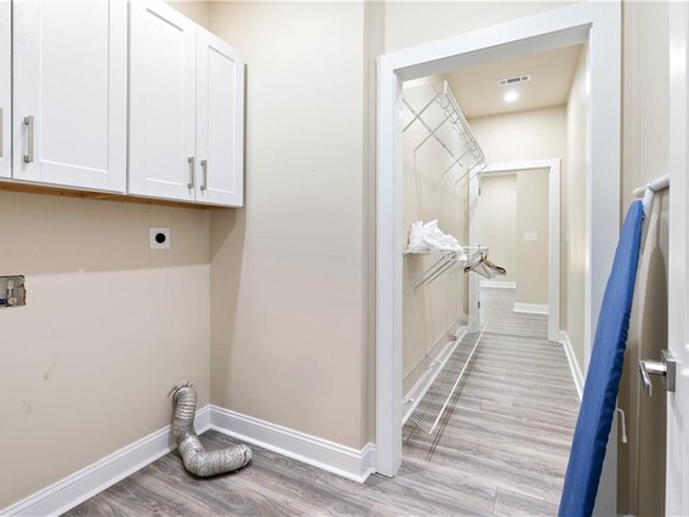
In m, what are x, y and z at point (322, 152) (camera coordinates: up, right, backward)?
(0.57, -0.12, -1.90)

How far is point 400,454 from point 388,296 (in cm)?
91

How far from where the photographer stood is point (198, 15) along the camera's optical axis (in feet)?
7.07

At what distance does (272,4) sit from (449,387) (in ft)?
10.0

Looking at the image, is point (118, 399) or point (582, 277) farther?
point (582, 277)

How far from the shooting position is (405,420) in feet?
8.15

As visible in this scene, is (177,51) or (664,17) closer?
(664,17)

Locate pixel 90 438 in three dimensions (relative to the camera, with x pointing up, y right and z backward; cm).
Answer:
(-86, -122, -170)

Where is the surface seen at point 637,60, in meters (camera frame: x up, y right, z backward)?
(0.68, 1.00, -1.22)

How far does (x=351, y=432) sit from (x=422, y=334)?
1.34m

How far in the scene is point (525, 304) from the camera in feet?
20.0

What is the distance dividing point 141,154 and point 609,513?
2435 mm

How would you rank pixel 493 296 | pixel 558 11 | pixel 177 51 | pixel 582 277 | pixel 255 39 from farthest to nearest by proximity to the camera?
pixel 493 296 → pixel 582 277 → pixel 255 39 → pixel 177 51 → pixel 558 11

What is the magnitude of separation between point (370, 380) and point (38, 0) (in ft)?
6.80

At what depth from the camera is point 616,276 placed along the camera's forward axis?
0.99m

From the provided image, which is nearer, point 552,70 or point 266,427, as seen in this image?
point 266,427

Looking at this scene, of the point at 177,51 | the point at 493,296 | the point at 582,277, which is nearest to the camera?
the point at 177,51

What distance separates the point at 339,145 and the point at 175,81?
2.78ft

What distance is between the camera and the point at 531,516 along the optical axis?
160 centimetres

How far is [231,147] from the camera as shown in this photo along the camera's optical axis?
203cm

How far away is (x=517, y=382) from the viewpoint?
3168 millimetres

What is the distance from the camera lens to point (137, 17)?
1556 millimetres

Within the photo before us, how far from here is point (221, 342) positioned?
2.28 meters
